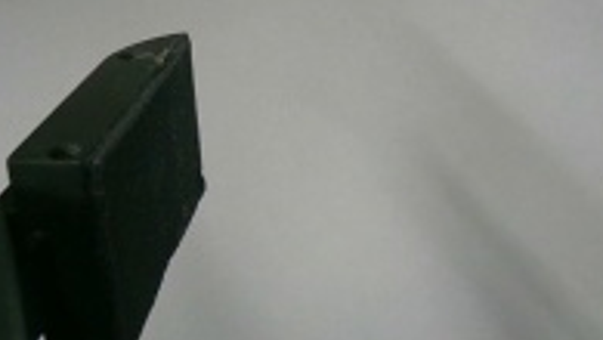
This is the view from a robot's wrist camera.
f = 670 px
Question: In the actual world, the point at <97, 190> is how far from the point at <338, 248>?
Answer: 10.3 centimeters.

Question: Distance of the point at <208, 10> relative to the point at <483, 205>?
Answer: 10.7 centimeters.

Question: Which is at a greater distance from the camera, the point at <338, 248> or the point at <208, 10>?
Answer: The point at <208, 10>.

